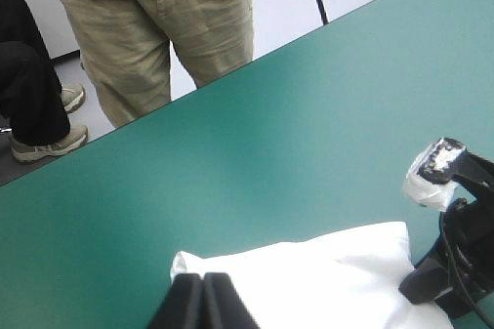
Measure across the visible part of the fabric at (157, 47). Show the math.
Real span ~ 33.3 cm
Edge pixels: (82, 59), (252, 32)
Span in the image = sqrt((252 - 82)**2 + (59 - 32)**2) = 172 px
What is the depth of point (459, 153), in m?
0.347
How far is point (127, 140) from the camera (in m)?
0.686
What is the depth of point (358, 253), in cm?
49.4
